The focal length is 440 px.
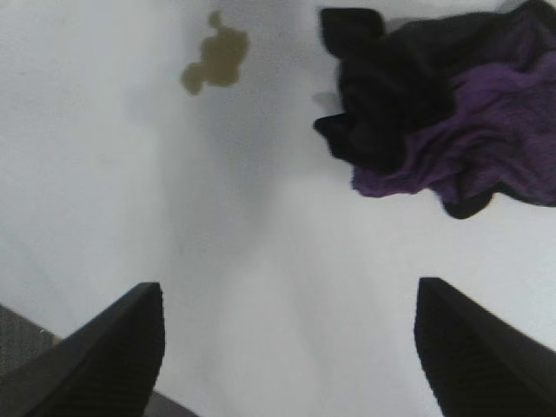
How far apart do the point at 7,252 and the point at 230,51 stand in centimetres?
26.6

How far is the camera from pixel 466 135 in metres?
0.23

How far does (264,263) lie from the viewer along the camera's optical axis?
0.30 meters

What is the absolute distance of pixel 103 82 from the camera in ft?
1.06

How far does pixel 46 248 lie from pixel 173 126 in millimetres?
160

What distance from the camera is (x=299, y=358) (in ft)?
0.99

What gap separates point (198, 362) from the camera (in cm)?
33.3

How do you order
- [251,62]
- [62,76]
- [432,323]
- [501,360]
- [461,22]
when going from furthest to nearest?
[62,76], [251,62], [461,22], [432,323], [501,360]

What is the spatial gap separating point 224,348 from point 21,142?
23.2cm

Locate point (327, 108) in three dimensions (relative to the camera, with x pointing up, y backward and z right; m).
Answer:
(0.055, -0.268, 0.028)

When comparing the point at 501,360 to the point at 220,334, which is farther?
the point at 220,334

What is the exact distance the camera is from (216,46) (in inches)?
11.32

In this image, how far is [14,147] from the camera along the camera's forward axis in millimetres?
366

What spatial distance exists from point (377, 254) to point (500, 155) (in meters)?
0.09

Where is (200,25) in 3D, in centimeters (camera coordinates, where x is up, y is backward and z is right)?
(11.2, -29.0, -5.2)

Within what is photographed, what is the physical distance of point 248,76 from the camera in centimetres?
28.3

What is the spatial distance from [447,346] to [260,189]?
0.20 meters

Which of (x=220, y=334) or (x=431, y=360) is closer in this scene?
(x=431, y=360)

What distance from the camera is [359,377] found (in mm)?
291

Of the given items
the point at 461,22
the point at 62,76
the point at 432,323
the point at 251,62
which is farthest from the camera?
the point at 62,76

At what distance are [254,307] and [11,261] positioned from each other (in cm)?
22.6

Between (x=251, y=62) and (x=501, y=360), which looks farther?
(x=251, y=62)

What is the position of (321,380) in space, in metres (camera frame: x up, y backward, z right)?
(-0.122, -0.300, 0.028)
